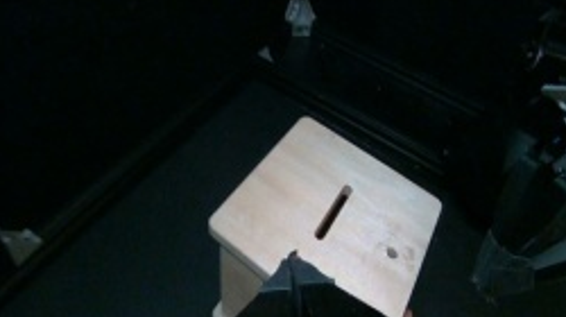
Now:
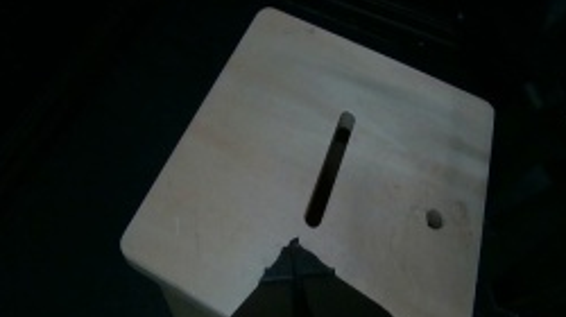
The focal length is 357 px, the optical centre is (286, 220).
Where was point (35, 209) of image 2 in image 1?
[128, 241]
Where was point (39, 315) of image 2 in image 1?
[123, 307]
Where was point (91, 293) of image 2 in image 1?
[158, 301]
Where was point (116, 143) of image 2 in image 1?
[186, 211]
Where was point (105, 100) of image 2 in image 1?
[182, 183]
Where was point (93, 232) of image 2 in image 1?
[165, 263]
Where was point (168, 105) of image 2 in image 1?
[224, 194]
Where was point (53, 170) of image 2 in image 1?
[143, 220]
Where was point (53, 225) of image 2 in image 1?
[139, 253]
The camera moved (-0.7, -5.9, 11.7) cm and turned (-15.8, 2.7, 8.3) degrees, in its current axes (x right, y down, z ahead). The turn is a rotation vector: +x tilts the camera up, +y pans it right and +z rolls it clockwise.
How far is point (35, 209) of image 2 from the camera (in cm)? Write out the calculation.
Same point in image 1: (128, 241)
Lens distortion: small
With the camera's turn undone = (128, 241) rotated by (15.8, -2.7, -8.3) degrees = (103, 166)
Parallax in x = 103 - 35 = 68 px
Pixels from centre = 103 - 286 = -183 px
Depth = (focal length * move right - pixels from centre * move ahead) / parallax = (357 * (-0.7) - (-183) * 11.7) / 68 = (-249.9 - (-2141.1)) / 68 = 1891.2 / 68 = 27.8 cm
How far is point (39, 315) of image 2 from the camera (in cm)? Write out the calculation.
Same point in image 1: (123, 307)
Lens distortion: small, but non-square pixels can throw off triangulation
Depth: about 24.5 cm
